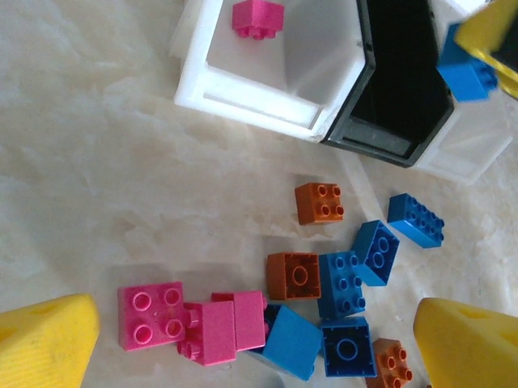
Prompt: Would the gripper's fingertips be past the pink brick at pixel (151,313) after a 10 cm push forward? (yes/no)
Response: Yes.

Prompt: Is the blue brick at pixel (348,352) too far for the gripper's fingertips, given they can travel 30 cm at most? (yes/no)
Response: No.

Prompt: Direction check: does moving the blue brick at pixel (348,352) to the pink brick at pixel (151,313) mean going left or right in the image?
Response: Left.

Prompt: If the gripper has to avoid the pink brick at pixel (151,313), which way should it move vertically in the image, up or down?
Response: Up.

